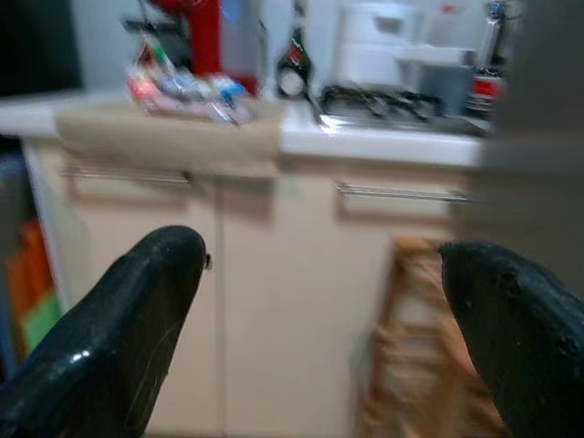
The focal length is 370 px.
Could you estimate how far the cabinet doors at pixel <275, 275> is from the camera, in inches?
It's about 25.6 inches away.
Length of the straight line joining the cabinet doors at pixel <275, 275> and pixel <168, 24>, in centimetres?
Looks like 63.6 centimetres.
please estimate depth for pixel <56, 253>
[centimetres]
It's about 63.0 centimetres away.
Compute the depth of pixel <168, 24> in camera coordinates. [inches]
Depth: 33.5 inches.
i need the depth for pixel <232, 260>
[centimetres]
I'd say 63.8 centimetres.
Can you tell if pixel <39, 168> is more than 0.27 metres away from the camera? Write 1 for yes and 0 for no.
1
